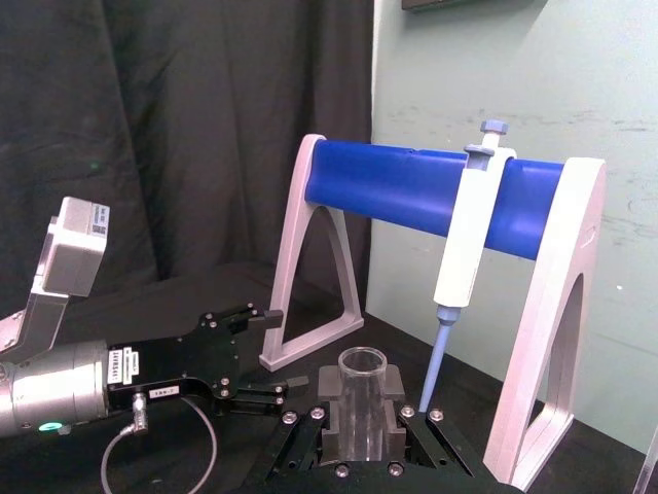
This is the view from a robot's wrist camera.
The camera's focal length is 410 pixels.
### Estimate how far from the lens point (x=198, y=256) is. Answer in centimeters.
About 80.2 cm.

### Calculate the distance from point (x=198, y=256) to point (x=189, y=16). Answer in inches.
About 16.6 in.

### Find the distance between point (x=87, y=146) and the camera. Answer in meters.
About 0.602 m.

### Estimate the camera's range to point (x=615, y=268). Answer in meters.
About 0.626 m.

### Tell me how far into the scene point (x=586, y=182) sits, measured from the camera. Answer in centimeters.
About 25.8 cm.

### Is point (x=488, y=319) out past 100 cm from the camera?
No.

